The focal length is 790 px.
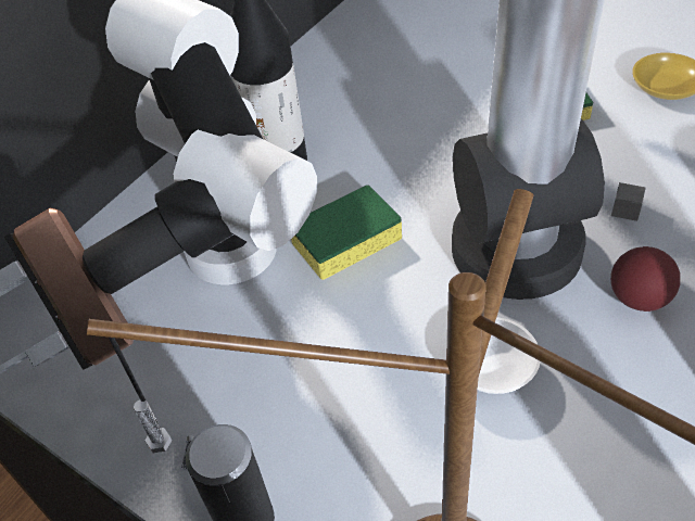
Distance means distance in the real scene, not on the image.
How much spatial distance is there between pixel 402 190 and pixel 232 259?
9.39 inches

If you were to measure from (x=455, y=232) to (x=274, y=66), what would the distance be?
27.8 cm

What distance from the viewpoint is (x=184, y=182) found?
64.8 centimetres

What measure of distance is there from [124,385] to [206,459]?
0.248 metres

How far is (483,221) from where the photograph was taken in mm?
794

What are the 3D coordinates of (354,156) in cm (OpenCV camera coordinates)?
(0.9, -13.6, 104.1)

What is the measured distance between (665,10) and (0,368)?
1.046 metres

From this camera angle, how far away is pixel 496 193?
77.0 cm

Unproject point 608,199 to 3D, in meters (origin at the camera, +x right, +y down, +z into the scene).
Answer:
(0.310, -0.073, 0.955)

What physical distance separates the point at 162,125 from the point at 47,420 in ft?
1.073

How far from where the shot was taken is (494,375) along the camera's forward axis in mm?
802

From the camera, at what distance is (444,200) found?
975 millimetres

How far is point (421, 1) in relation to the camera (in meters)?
1.274

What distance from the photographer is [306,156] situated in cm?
104.0

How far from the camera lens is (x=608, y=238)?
915mm

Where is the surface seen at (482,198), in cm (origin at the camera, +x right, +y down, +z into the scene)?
(13.1, -6.1, 77.9)

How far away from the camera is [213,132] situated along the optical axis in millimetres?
653
